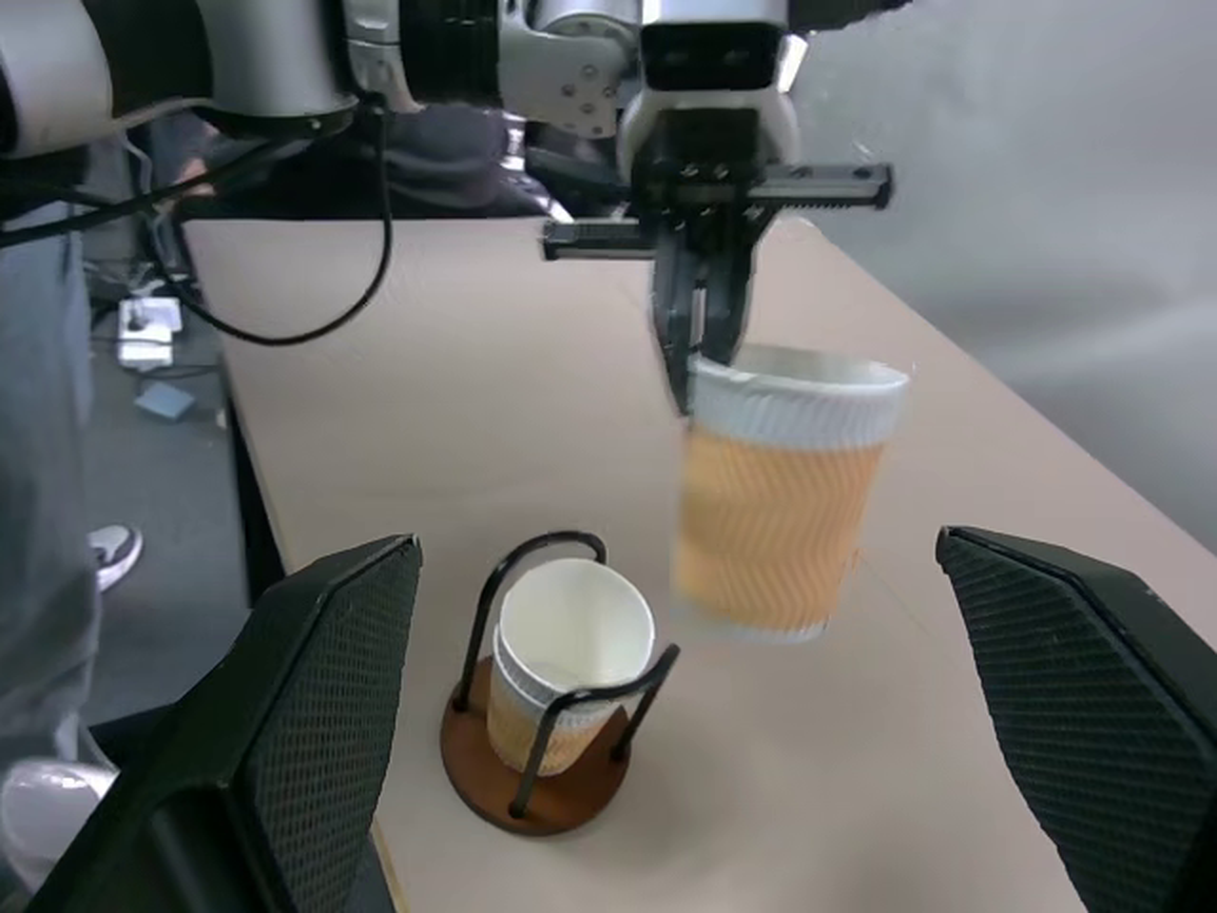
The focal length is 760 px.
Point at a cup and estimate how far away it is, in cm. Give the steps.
Pixel: (792, 428)
Edges: (683, 483), (864, 504)
Size in pixels = sqrt((864 - 683)^2 + (504 - 483)^2) = 182 px
True size ≈ 5.9 cm
Distance from the camera = focal length * true size / size in pixels = 760 * 5.9 / 182 = 24.6 cm
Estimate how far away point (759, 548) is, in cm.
24.5
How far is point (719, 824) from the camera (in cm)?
38.1
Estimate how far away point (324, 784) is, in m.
0.070
